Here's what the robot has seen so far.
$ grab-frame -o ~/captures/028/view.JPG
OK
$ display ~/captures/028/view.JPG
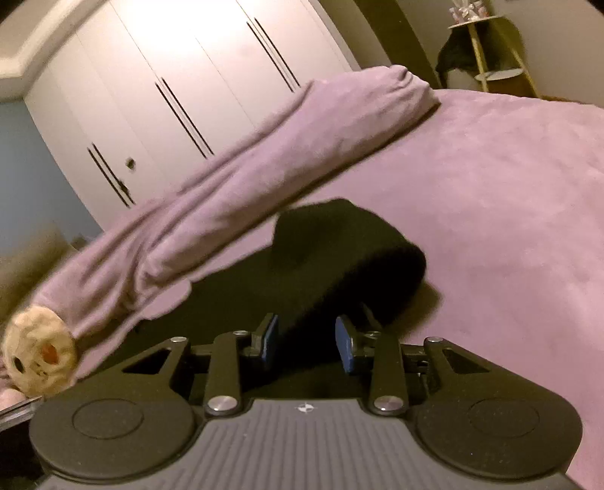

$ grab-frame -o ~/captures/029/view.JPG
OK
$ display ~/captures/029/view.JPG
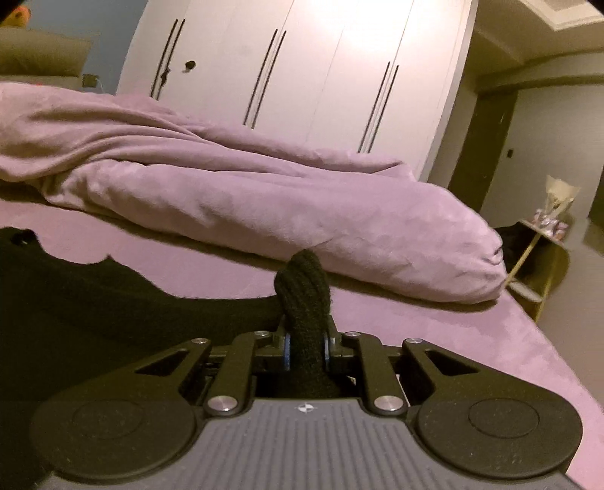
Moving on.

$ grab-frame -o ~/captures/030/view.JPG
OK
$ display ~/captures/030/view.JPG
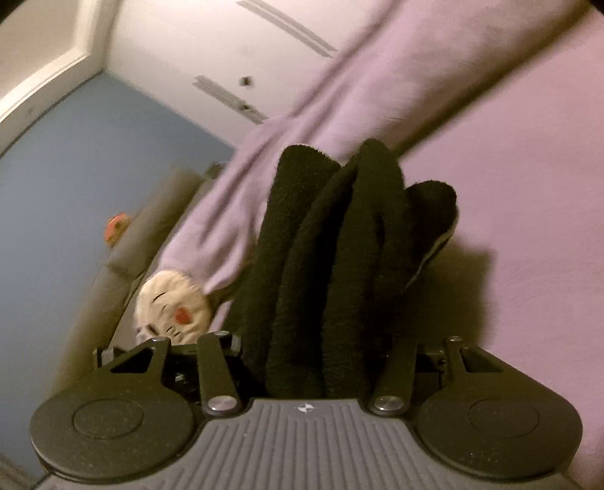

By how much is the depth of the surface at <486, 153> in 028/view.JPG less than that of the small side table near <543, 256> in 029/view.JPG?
1190 millimetres
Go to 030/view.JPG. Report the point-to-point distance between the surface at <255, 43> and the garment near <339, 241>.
2079 millimetres
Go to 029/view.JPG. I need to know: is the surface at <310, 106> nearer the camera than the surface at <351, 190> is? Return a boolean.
false
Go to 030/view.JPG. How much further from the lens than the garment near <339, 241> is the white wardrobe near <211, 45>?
1478 millimetres
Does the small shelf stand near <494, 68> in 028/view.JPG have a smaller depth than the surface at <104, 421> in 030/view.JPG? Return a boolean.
false
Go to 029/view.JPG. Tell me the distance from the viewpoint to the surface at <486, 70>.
2507 millimetres
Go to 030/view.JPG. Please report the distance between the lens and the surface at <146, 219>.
1441 millimetres
